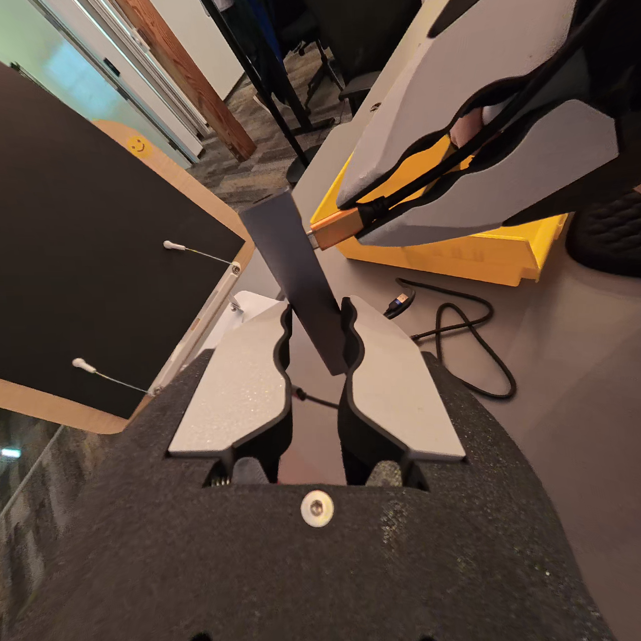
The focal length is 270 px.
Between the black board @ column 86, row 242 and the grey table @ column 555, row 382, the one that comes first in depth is the grey table.
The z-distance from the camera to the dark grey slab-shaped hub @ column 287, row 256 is 11 cm.
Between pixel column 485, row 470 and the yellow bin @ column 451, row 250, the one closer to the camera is pixel column 485, row 470.
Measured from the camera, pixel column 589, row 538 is 22 cm away.
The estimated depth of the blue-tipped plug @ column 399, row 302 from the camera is 39 cm.
